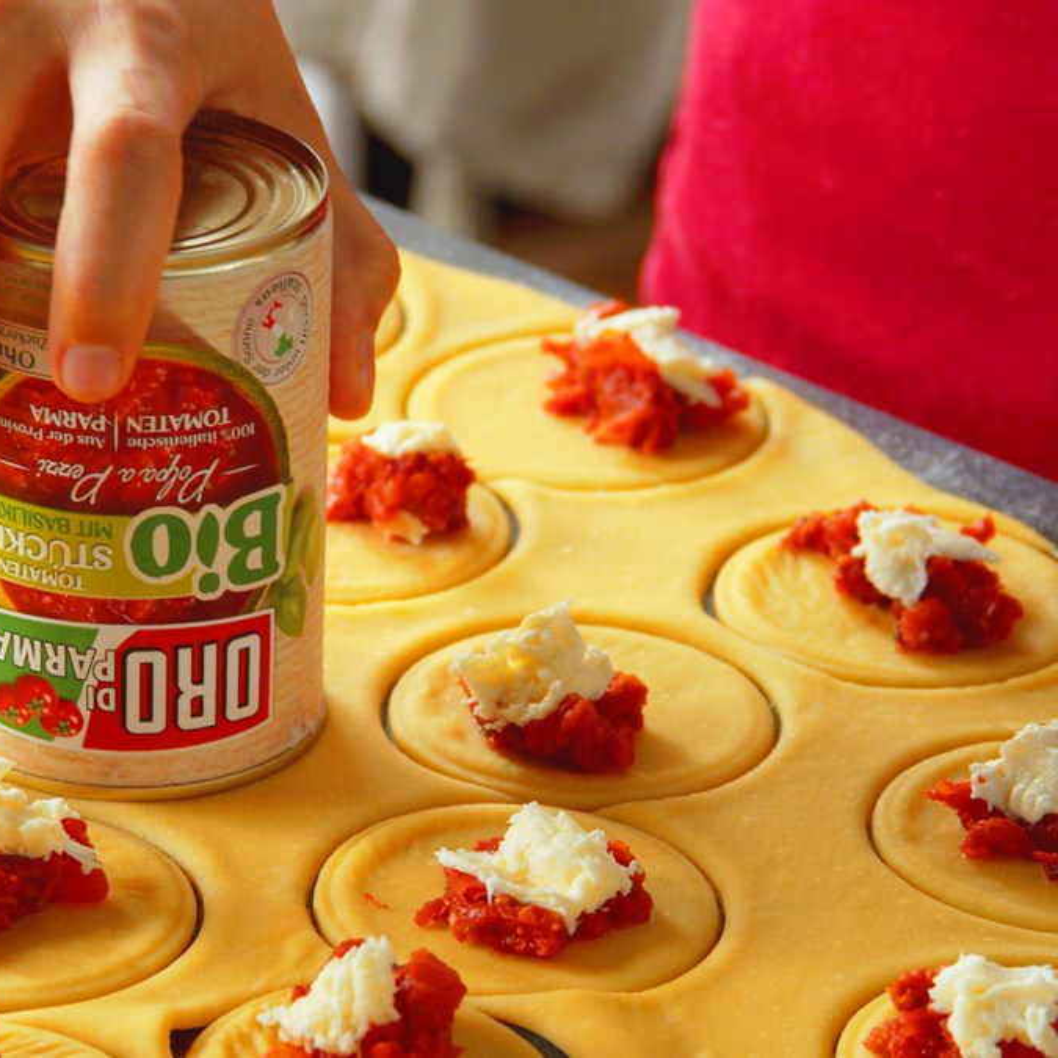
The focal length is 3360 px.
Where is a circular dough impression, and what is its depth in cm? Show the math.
Position in the image: (416, 880)
Edge pixels: (322, 876), (717, 936)
Apparent size = √((717 − 322)² + (936 − 876)²) = 400 px
Physical size ≈ 8.1 cm
Depth = focal length × physical size / apparent size = 3360 × 8.1 / 400 = 68.0 cm
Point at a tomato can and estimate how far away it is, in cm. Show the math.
Position in the image: (146, 497)
Edge pixels: (90, 792), (220, 119)
Apparent size = √((220 − 90)² + (792 − 119)²) = 685 px
Physical size ≈ 13.7 cm
Depth = focal length × physical size / apparent size = 3360 × 13.7 / 685 = 67.2 cm
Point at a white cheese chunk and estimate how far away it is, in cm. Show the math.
Position in the image: (547, 864)
Edge pixels: (439, 850), (632, 878)
Apparent size = √((632 − 439)² + (878 − 850)²) = 195 px
Physical size ≈ 3.8 cm
Depth = focal length × physical size / apparent size = 3360 × 3.8 / 195 = 65.5 cm
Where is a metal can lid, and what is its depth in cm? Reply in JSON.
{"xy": [212, 206], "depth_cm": 66.5}
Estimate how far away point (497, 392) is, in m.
0.887
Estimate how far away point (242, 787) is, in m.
0.713
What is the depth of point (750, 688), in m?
0.752
